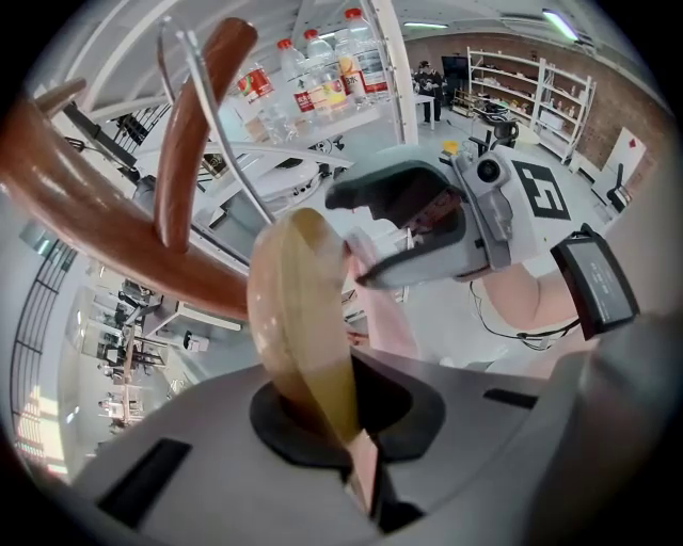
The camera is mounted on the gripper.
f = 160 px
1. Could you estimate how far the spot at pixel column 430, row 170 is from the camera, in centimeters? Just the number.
9.3
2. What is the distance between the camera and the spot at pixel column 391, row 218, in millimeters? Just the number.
137
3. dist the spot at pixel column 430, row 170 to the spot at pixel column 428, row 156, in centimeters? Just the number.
1.6
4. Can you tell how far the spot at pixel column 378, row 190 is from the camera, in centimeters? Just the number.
10.2
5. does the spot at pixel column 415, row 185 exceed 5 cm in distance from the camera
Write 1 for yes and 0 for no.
1
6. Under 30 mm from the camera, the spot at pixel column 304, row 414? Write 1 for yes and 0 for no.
0
